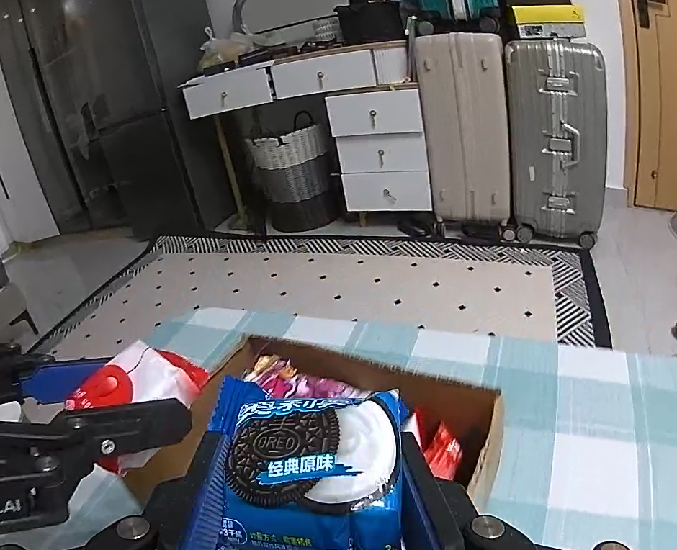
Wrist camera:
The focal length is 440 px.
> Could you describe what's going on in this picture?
A gripper is holding a packet of Oreo cookies over an open box of wrapped snacks on a checked tablecloth, while another gripper on the left holds a red and white packet. Behind the table is a room with a patterned rug, a white desk with drawers, a woven basket and two upright suitcases.
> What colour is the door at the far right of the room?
Light brown
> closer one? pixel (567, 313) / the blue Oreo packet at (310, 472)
the blue Oreo packet at (310, 472)
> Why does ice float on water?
Ice is less dense than liquid water because water expands as it freezes.
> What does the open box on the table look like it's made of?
Brown cardboard
